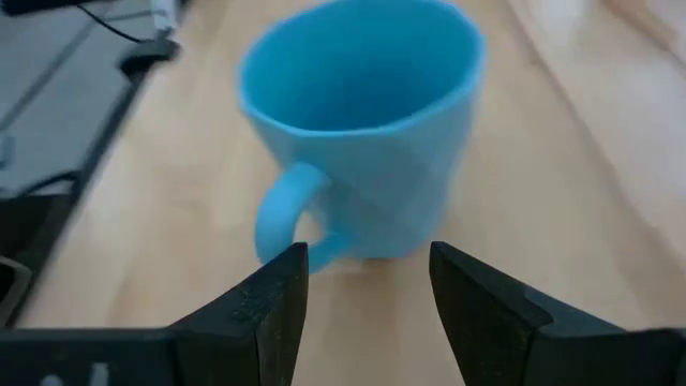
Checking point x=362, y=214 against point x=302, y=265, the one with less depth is point x=302, y=265.
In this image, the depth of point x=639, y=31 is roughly 10.0 inches.
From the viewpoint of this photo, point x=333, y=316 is 6.5 inches away.
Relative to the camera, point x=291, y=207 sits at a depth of 4.1 inches.
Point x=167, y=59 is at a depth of 13.3 inches.
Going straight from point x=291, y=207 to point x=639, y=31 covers 12.0 inches.
